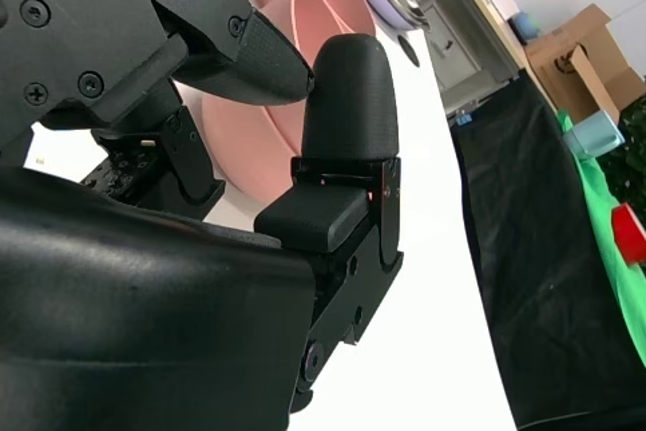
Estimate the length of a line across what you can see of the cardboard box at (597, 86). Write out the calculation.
True span ≈ 41.5 cm
Opposite edges: (560, 27), (618, 120)
Span in pixels = √((618 - 560)² + (120 - 27)²) = 110 px
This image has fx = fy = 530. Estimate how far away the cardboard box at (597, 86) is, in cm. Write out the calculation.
Distance from the camera = focal length × true span / span in pixels = 530 × 41.5 / 110 = 200.0 cm
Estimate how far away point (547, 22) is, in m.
2.229
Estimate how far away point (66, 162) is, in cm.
21.2
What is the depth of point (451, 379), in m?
0.394
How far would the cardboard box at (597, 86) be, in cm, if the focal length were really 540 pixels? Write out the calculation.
Distance from the camera = focal length × true span / span in pixels = 540 × 41.5 / 110 = 203.7 cm
